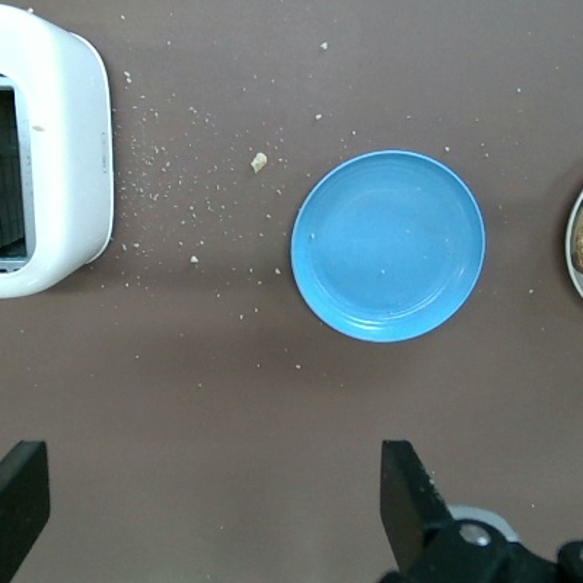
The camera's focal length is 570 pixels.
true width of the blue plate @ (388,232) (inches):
7.8
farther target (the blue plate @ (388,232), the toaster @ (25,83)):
blue plate
